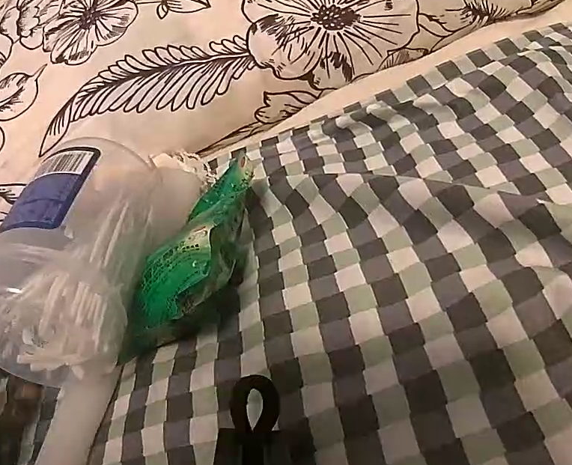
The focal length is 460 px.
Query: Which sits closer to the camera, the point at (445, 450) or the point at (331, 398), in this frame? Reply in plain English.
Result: Between the point at (445, 450) and the point at (331, 398), the one that comes first in depth is the point at (445, 450).
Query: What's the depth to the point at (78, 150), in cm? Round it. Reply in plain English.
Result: The point at (78, 150) sits 17 cm from the camera.
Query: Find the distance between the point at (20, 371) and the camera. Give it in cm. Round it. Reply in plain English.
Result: Along the camera's viewing axis, the point at (20, 371) is 13 cm out.
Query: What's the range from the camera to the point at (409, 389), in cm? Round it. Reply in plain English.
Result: The point at (409, 389) lies at roughly 11 cm from the camera.
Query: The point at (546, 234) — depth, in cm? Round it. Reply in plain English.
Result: The distance between the lens and the point at (546, 234) is 12 cm.
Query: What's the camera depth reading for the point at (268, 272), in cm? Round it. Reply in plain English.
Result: The camera depth at the point at (268, 272) is 16 cm.
